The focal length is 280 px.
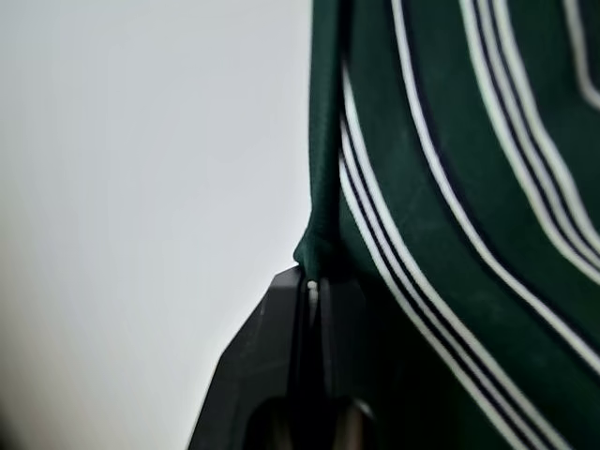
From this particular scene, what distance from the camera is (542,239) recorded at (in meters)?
0.087

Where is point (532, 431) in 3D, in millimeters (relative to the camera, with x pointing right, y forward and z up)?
(75, 92, -62)

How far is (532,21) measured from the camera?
7.5 cm

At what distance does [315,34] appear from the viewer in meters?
0.092

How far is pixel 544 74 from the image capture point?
78 mm

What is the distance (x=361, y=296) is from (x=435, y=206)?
0.041m

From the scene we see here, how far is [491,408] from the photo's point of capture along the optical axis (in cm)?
9.5

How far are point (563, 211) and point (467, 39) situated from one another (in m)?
0.058

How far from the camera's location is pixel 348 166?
0.299ft

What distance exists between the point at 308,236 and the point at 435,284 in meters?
0.043

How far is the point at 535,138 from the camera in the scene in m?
0.082

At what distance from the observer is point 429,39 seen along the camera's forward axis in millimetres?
86

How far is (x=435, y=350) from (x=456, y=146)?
65 mm

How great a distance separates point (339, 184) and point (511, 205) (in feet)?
0.173

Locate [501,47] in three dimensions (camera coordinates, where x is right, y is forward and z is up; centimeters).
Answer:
(5.6, 8.0, 5.6)

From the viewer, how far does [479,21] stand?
8.0 cm

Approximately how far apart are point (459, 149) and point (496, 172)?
1.3 centimetres

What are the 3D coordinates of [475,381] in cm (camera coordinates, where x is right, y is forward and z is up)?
(5.7, 9.6, -4.6)
